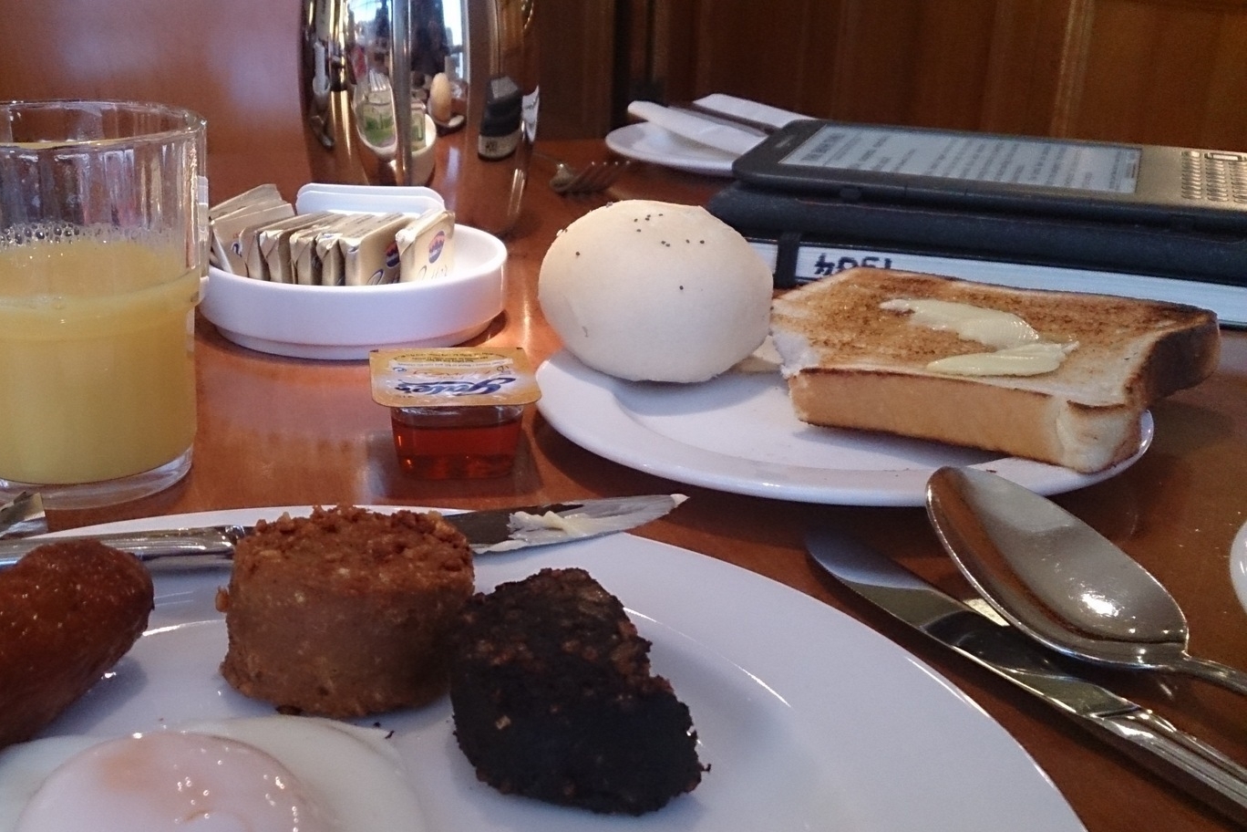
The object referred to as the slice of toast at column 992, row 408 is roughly 11.1 cm long.
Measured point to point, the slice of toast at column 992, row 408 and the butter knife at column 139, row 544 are 20.4 cm apart.
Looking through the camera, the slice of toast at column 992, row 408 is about 36.4 cm away.
